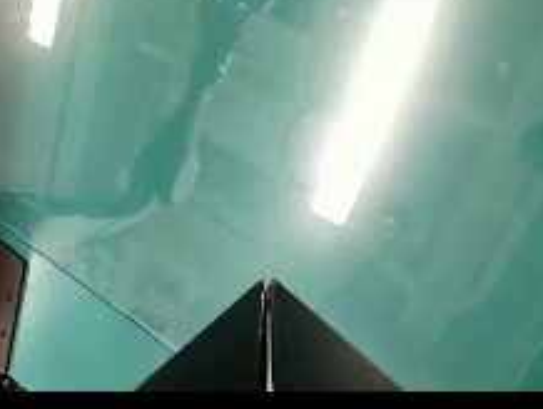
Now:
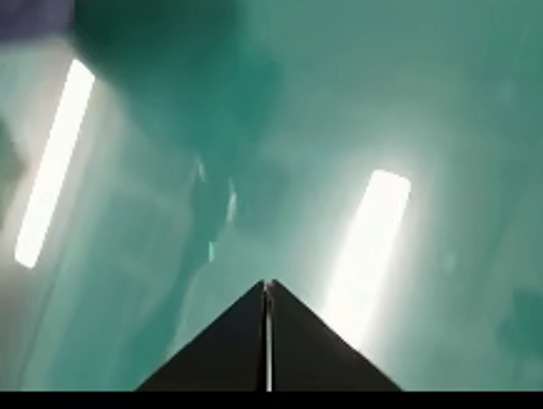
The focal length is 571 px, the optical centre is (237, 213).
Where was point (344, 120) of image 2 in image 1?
out of view
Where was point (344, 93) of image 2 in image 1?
out of view
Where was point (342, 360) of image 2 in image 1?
on the gripper
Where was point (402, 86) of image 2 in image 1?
out of view
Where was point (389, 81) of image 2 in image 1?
out of view
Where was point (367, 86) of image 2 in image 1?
out of view
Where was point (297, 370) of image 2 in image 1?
on the gripper
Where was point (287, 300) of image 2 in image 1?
on the gripper
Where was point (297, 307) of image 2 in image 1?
on the gripper
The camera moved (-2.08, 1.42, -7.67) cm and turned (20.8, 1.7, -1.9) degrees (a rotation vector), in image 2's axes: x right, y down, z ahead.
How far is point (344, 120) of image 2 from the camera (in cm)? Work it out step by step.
Match in image 1: out of view, so can't triangulate
Estimated depth ≈ 47.1 cm
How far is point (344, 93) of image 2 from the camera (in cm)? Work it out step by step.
Match in image 1: out of view, so can't triangulate
Estimated depth ≈ 47.1 cm
